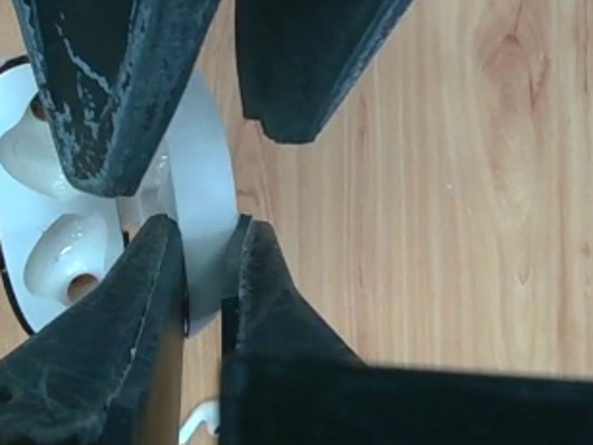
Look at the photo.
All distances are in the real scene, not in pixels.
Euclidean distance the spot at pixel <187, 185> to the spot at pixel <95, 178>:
1.0 inches.
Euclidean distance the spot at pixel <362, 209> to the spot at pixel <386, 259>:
1.3 inches.
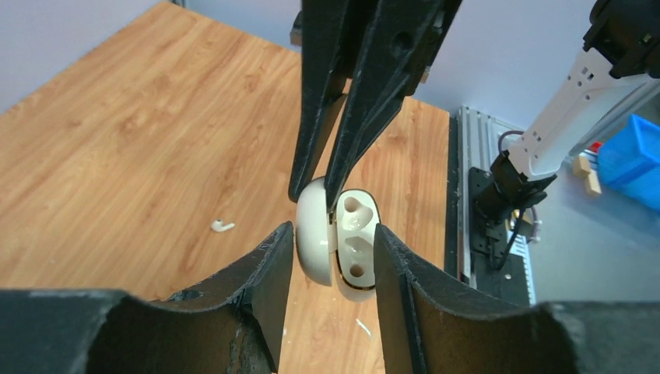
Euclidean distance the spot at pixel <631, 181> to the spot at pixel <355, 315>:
29.1 inches.
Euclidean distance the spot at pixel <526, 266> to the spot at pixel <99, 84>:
31.5 inches.
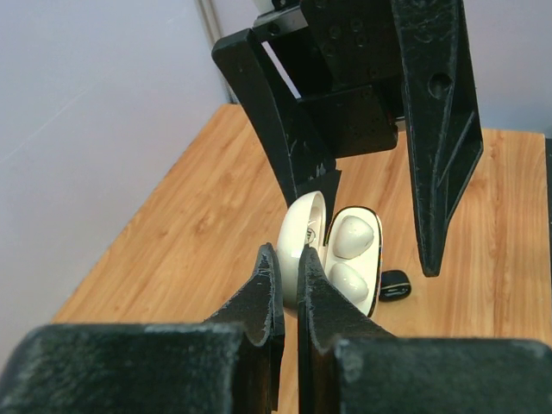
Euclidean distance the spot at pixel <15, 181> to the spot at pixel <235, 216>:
12.9 inches.
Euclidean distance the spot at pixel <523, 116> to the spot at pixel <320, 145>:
27.7 inches.
